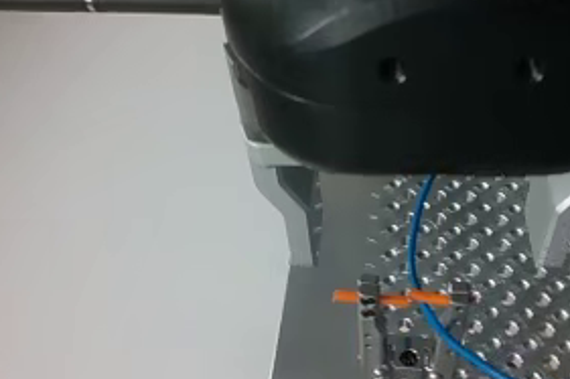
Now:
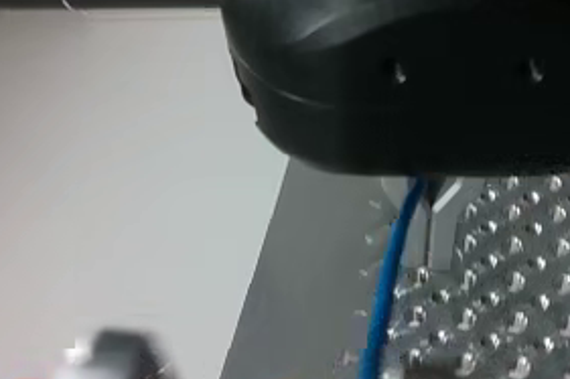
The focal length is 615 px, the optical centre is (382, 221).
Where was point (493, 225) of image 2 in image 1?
[489, 230]
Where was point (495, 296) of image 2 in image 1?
[493, 281]
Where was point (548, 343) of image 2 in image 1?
[528, 312]
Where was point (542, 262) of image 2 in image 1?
[523, 257]
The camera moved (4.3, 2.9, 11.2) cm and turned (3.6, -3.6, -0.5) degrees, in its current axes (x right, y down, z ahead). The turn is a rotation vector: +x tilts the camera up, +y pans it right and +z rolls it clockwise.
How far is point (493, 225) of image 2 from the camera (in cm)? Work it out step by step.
Match in image 1: (489, 230)
Lens distortion: small
Corrected for the turn = (489, 230) rotated by (-3.6, 3.6, 0.5) degrees = (529, 270)
Disparity in y = 270 - 225 = 45 px
Pixels from centre = 270 - 221 = 49 px
Depth = (focal length × move down - pixels from centre × move ahead) / disparity = (615 × 2.9 - 49 × 11.2) / 45 = (1783.5 - 548.8) / 45 = 1234.7 / 45 = 27.4 cm
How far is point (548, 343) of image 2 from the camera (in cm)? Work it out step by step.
Match in image 1: (528, 312)
Lens distortion: small
Corrected for the turn = (528, 312) rotated by (-3.6, 3.6, 0.5) degrees = (570, 355)
Disparity in x = 570 - 548 = 22 px
Pixels from centre = 570 - 382 = 188 px
Depth = (focal length × move right - pixels from centre × move ahead) / disparity = (615 × 4.3 - 188 × 11.2) / 22 = (2644.5 - 2105.6) / 22 = 538.9 / 22 = 24.5 cm
